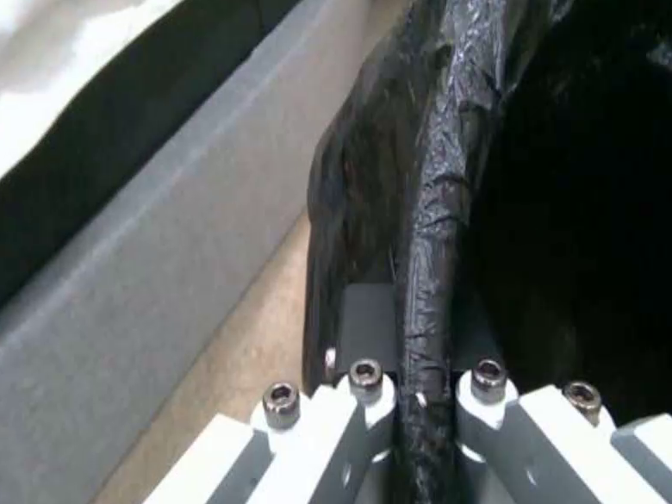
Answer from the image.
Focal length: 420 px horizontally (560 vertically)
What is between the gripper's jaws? The bag-covered rim
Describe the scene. A robot gripper with white and grey jaws and metal screws is positioned around a rim covered in shiny, wrinkled black plastic. The dark inside of the lined container is on the right. On the left are a tan floor, a grey band, a black strip and a bright white area.
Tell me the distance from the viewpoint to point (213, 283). about 48.6 cm
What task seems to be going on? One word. Grasping
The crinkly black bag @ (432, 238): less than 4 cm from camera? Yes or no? no
